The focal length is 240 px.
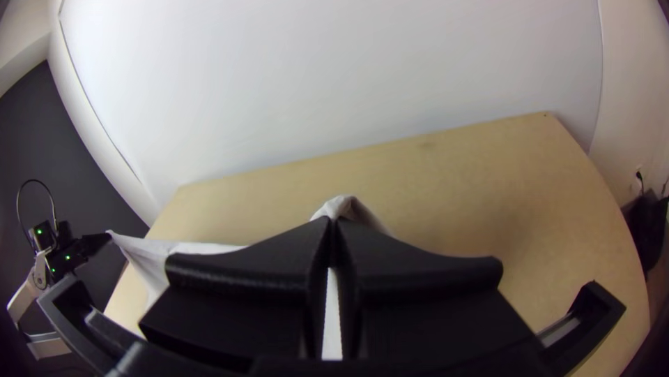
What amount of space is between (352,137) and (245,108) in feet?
0.913

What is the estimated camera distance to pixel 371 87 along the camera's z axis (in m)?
0.485

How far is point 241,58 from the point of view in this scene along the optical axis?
1.602 ft

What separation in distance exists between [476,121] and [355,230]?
0.523 metres

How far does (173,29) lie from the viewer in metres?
0.453

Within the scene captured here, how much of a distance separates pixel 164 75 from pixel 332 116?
0.513m

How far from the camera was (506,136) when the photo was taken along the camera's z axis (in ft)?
1.218

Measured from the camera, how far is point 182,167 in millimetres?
764

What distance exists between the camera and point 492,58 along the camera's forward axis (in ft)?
1.261

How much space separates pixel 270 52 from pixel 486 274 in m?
0.530

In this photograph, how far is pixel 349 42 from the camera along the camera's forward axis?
43.5 centimetres

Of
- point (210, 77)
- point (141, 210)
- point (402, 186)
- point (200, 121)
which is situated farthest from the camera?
point (141, 210)

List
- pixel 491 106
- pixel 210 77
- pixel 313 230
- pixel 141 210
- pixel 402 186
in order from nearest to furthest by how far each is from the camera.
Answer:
pixel 313 230, pixel 402 186, pixel 491 106, pixel 210 77, pixel 141 210

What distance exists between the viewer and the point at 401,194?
0.387 metres

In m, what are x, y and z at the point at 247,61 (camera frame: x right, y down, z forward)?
(-0.196, -0.223, 0.492)

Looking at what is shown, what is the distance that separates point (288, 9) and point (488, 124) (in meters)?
0.472

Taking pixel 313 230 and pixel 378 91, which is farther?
pixel 378 91

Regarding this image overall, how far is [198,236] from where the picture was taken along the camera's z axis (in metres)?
0.517

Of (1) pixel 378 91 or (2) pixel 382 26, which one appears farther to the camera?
(1) pixel 378 91

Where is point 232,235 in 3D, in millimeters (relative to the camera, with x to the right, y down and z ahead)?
(-220, 166, 471)

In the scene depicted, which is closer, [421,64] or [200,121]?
[421,64]

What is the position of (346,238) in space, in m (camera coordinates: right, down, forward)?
(0.004, 0.024, 0.070)
